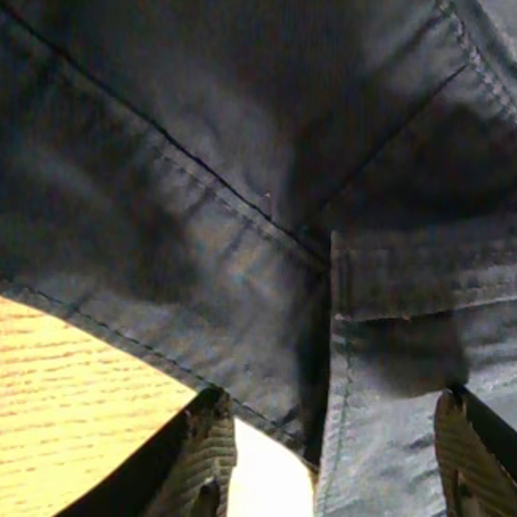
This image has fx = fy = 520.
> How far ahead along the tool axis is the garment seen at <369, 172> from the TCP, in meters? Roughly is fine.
0.04 meters
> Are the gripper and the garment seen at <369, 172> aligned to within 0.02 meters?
no
